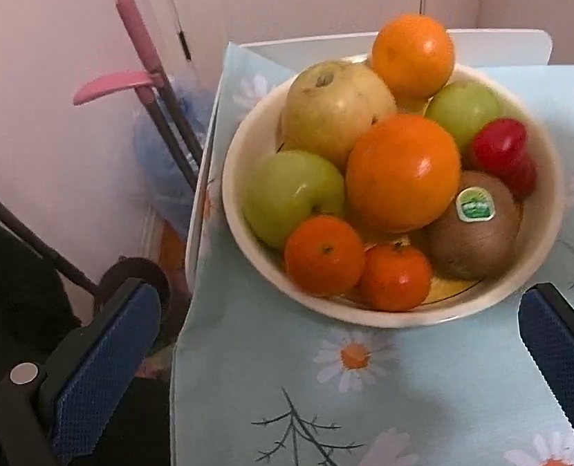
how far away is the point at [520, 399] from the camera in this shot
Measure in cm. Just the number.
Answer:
17.0
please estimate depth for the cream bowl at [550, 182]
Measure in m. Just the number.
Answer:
0.197
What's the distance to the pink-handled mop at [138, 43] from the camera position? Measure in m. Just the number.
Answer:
0.399
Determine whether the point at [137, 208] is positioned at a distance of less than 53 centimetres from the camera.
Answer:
nope
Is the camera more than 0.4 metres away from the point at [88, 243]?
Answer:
yep
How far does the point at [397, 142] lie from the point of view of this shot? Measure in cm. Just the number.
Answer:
18.1
